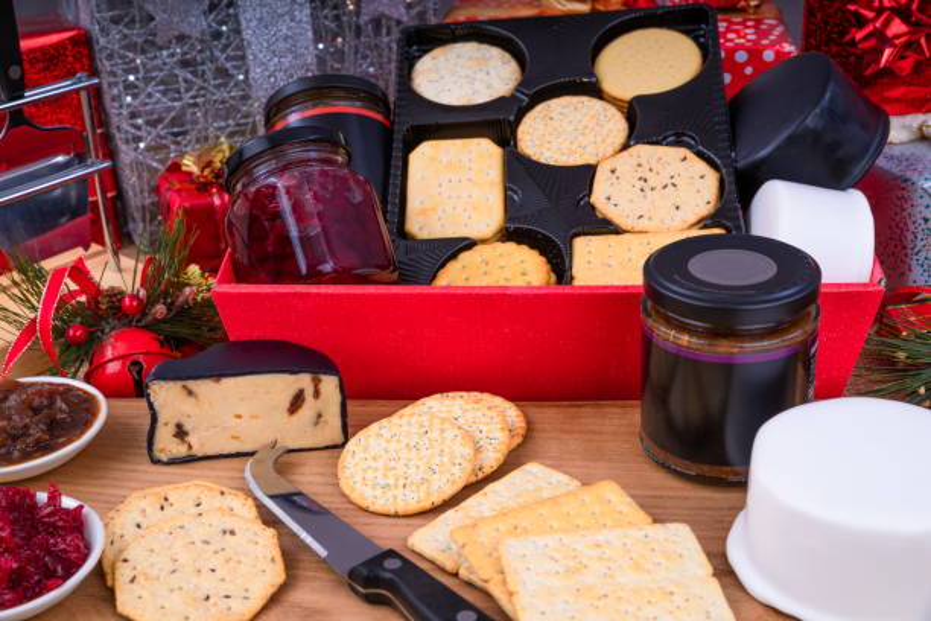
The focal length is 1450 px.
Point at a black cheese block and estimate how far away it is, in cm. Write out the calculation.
Position in the image: (244, 402)
Opposite edges: (149, 410), (344, 391)
Size in pixels = sqrt((344 - 149)^2 + (410 - 391)^2) = 196 px
Real size: about 7.7 cm
Distance from the camera = focal length * real size / size in pixels = 1450 * 7.7 / 196 = 57.0 cm
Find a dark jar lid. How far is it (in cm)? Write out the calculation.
Position in the image: (732, 280)
Opposite edges: (644, 277), (820, 282)
Size in pixels = sqrt((820 - 644)^2 + (282 - 277)^2) = 176 px
Real size: about 6.2 cm
Distance from the camera = focal length * real size / size in pixels = 1450 * 6.2 / 176 = 51.1 cm
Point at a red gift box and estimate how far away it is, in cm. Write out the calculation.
Position in the image: (496, 337)
Opposite edges: (227, 328), (861, 346)
Size in pixels = sqrt((861 - 227)^2 + (346 - 328)^2) = 634 px
Real size: about 25.8 cm
Distance from the camera = focal length * real size / size in pixels = 1450 * 25.8 / 634 = 59.0 cm
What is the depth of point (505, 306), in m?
0.57
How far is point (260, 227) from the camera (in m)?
0.60
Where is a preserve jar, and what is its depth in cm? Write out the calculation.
Position in the image: (723, 347)
Opposite edges: (689, 472), (753, 238)
Size in pixels = sqrt((753 - 689)^2 + (472 - 238)^2) = 243 px
Real size: about 8.7 cm
Distance from the camera = focal length * real size / size in pixels = 1450 * 8.7 / 243 = 51.9 cm
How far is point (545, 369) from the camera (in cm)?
59.7
